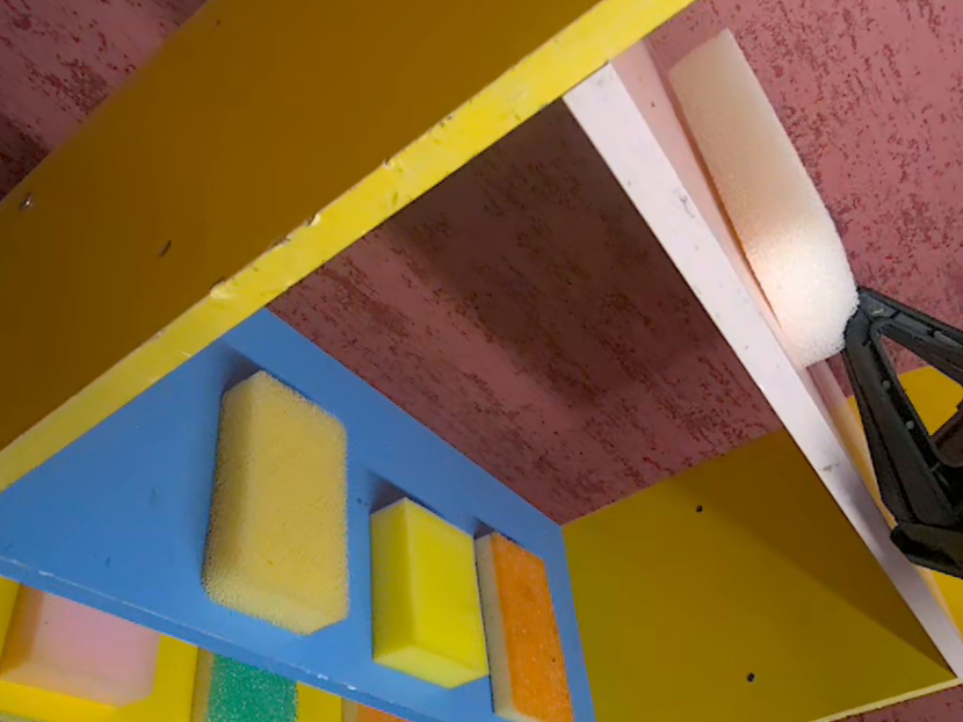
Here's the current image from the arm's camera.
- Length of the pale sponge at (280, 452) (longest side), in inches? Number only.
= 4.4
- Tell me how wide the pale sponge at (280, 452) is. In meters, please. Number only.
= 0.069
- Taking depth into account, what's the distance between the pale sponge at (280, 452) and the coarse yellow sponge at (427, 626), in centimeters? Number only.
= 12.3
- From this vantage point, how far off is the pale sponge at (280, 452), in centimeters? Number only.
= 40.0
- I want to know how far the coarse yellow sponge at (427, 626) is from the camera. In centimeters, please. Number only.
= 43.2
